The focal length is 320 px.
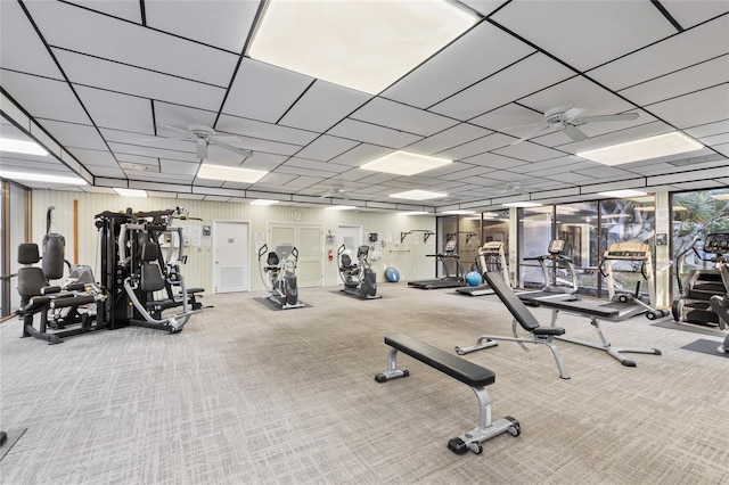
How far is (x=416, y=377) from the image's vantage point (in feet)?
10.2

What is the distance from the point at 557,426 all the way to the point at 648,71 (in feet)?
8.97

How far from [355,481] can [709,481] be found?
193 centimetres

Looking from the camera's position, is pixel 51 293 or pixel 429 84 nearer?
pixel 429 84

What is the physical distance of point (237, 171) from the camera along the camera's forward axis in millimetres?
5895

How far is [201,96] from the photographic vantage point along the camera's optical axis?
2.95 meters

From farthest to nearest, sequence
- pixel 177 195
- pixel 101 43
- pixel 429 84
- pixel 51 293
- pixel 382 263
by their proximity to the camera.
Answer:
pixel 382 263, pixel 177 195, pixel 51 293, pixel 429 84, pixel 101 43

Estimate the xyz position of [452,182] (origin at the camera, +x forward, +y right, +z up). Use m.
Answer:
(6.86, 1.86, 1.26)

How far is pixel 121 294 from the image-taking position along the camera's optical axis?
497cm

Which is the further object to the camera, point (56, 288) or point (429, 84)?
point (56, 288)

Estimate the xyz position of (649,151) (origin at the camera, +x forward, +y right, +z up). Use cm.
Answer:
(458, 402, 128)

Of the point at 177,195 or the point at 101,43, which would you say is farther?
the point at 177,195

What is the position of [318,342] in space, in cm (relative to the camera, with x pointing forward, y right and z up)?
(424, -60, -130)

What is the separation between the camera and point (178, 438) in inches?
84.0

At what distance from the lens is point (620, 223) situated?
762cm

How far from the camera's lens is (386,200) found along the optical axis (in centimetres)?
961

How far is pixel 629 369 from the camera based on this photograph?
3318 millimetres

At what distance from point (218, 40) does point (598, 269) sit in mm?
7716

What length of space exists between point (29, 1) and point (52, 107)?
1838 mm

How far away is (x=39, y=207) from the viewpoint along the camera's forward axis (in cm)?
650

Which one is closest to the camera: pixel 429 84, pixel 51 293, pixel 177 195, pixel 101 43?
pixel 101 43

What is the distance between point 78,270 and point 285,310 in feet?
12.2

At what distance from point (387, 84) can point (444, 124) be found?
1129 millimetres
